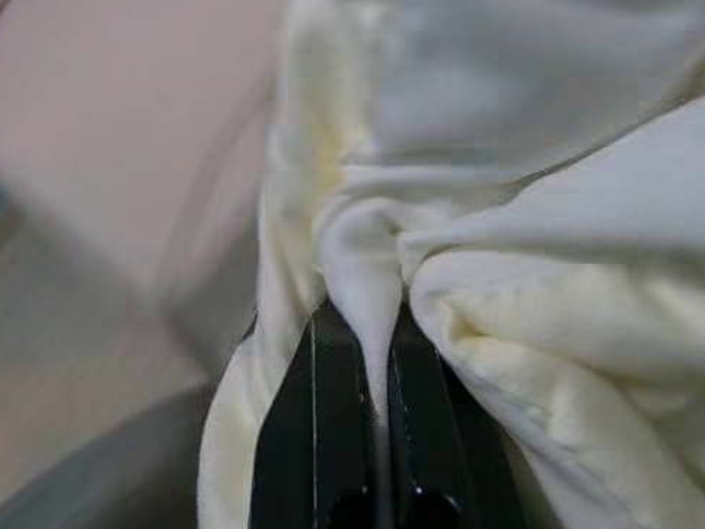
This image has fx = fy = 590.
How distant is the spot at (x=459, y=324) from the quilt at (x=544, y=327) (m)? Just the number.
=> 0.011
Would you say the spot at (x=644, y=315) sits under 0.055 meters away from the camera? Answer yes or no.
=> No
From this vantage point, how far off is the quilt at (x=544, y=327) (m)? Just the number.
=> 0.077
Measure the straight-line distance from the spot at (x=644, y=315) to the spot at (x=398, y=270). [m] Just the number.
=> 0.036
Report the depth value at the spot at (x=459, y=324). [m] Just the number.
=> 0.082
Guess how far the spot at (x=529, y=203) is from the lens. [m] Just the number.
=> 0.085
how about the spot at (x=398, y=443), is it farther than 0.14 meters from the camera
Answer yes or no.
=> No
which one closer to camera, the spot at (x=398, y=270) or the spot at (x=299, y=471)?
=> spot at (x=299, y=471)
